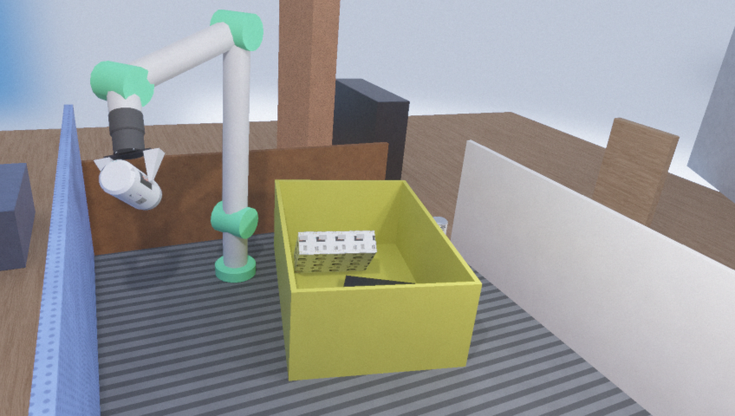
Say the depth of the point at (393, 252). Answer in m.
1.67
The box at (334, 251): more than 3 m from the lens or not?
no
I want to know how far the box at (334, 251) is from the point at (393, 252). Answer in m.
0.33
For this image, determine the depth of the point at (357, 224). Answer in m.
1.67
Which would the camera see as farther away: the point at (199, 61) or the jar at (130, 185)?
point at (199, 61)
Check whether the distance from the camera to the point at (727, 278) exceeds 0.5 m.
yes
Depth-wise, which is further back, the point at (139, 367) or the point at (433, 255)?
point at (433, 255)
What's the range from the camera to the point at (465, 246) in m?
2.03
